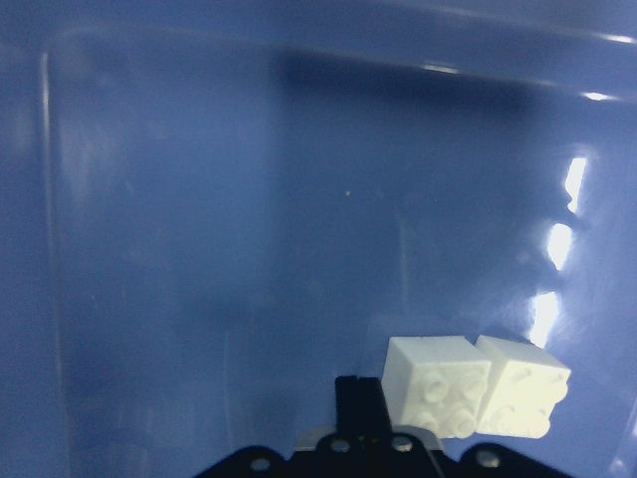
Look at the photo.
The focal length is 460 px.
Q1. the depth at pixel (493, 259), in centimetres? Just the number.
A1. 17.8

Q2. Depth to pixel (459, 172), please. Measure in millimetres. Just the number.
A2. 163

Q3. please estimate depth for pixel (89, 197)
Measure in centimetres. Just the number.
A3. 13.2

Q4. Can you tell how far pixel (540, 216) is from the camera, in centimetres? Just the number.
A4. 17.9

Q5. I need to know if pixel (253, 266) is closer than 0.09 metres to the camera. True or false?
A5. false

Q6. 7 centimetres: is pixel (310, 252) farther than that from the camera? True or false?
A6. true

